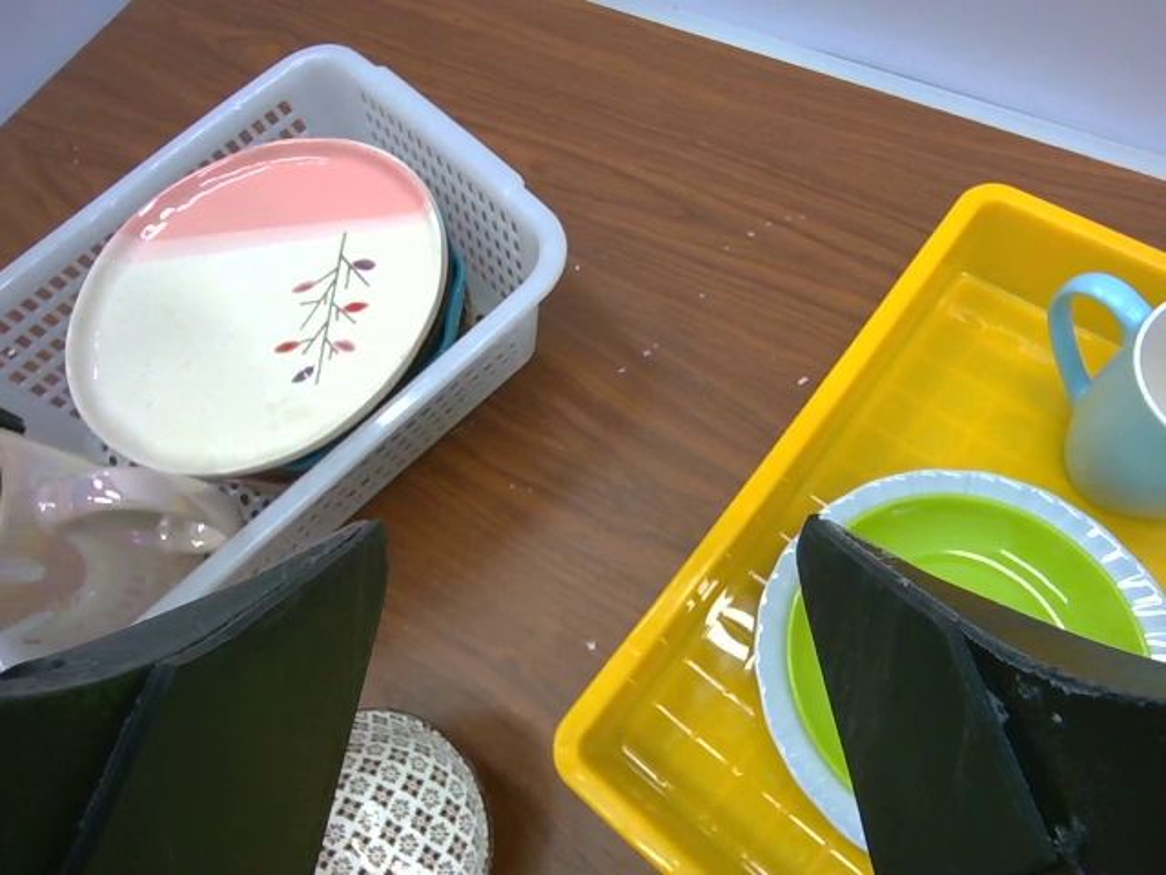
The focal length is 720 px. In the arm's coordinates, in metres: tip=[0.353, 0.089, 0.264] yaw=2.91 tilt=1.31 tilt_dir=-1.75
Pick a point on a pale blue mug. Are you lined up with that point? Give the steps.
Pale blue mug: pixel (1115, 442)
Spot straight below the gripper: (676, 677)
Offset right in the image ≈ 0.201 m
Offset up in the image ≈ 0.088 m
Image right, in the arm's axes = (cos(yaw), sin(yaw)) = (cos(2.91), sin(2.91)) = (-0.973, 0.230)
Image up, in the arm's axes = (-sin(yaw), cos(yaw)) = (-0.230, -0.973)
Move = offset right · image right + offset up · image up = 0.201 · (-0.973, 0.230) + 0.088 · (-0.230, -0.973) = (-0.216, -0.039) m
New position = tip + move = (0.353, 0.089) + (-0.216, -0.039) = (0.137, 0.050) m
Length of the move = √((-0.216)² + (-0.039)²) = 0.219 m
Lined up (within 0.02 m)? 0.219 ≥ 0.02, so no
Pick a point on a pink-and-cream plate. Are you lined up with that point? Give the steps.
Pink-and-cream plate: pixel (261, 305)
Spot straight below the gripper: (676, 677)
Offset right in the image ≈ -0.203 m
Offset up in the image ≈ 0.177 m
Image right, in the arm's axes = (cos(yaw), sin(yaw)) = (cos(2.91), sin(2.91)) = (-0.973, 0.230)
Image up, in the arm's axes = (-sin(yaw), cos(yaw)) = (-0.230, -0.973)
Move = offset right · image right + offset up · image up = -0.203 · (-0.973, 0.230) + 0.177 · (-0.230, -0.973) = (0.157, -0.219) m
New position = tip + move = (0.353, 0.089) + (0.157, -0.219) = (0.510, -0.130) m
Length of the move = √(0.157² + (-0.219)²) = 0.269 m
Lined up (within 0.02 m)? 0.269 ≥ 0.02, so no
